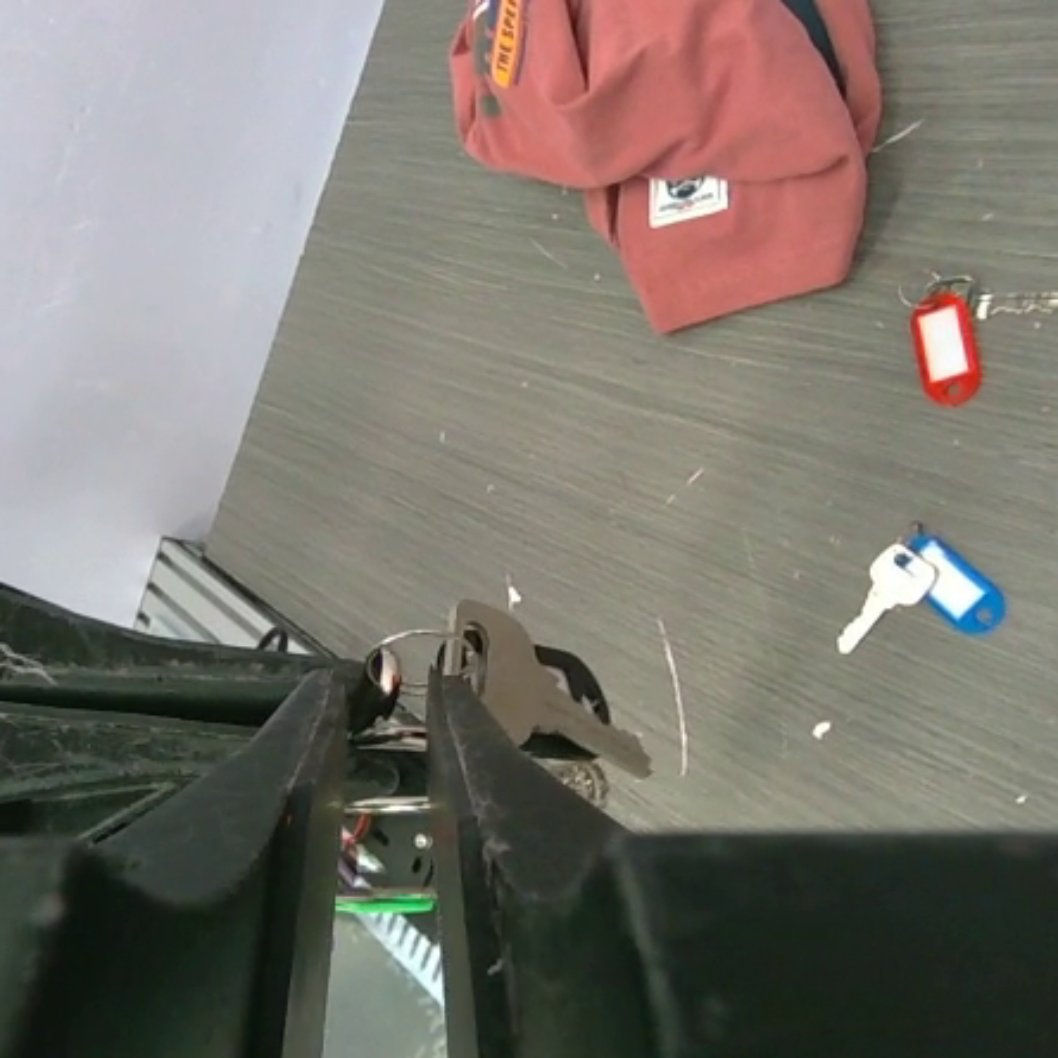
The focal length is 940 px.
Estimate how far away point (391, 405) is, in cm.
64.1
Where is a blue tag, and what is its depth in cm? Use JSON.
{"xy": [968, 600], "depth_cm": 37.6}
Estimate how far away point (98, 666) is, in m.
0.157
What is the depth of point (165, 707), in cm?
16.0
